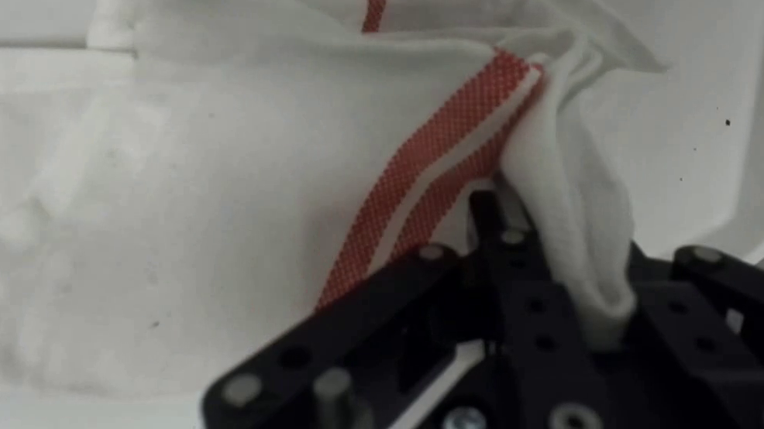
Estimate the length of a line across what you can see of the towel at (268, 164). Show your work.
Actual size ≈ 15.7 cm
Edge pixels: (61, 143), (628, 203)
Apparent size = √((628 - 61)² + (203 - 143)²) = 570 px
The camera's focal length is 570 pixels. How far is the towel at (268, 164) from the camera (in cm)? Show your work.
Distance = focal length × actual size / apparent size = 570 × 15.7 / 570 = 15.7 cm
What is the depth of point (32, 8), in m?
0.16
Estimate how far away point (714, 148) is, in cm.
30.4
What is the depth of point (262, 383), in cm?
8.4
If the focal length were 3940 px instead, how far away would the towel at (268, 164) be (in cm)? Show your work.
Distance = focal length × actual size / apparent size = 3940 × 15.7 / 570 = 108.5 cm
